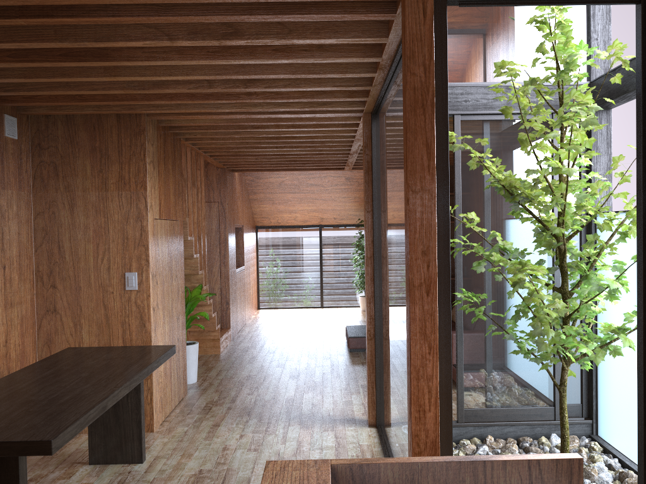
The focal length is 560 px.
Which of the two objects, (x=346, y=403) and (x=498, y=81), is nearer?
(x=498, y=81)

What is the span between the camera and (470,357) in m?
4.13

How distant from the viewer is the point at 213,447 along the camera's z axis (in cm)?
377

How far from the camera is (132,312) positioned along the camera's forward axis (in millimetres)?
4050

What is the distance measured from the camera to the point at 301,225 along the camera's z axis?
10.4m

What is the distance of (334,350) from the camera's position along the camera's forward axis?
6.73 metres

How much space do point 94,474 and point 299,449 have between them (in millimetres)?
1257

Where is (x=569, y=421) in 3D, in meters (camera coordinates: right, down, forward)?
(1.75, 1.30, 4.13)

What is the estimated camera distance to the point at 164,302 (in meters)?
4.40

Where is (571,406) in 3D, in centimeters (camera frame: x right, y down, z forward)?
(179, 121, 420)

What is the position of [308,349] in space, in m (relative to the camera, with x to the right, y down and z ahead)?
(-0.29, 1.27, 6.83)

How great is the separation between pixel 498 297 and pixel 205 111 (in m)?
2.50

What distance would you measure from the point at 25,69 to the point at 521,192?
2.78 metres

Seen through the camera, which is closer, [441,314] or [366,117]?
[441,314]

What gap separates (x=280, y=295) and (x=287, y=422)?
6264 mm

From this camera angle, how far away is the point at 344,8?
86.4 inches

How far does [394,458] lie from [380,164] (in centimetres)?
270

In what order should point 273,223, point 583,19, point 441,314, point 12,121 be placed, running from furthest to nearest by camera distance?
point 273,223
point 583,19
point 12,121
point 441,314

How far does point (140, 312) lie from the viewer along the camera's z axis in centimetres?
405

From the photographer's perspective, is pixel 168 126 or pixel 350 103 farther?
pixel 168 126

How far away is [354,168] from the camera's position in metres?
7.84

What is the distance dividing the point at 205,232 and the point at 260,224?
4.24 metres

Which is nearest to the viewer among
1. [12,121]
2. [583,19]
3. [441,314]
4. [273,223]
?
[441,314]
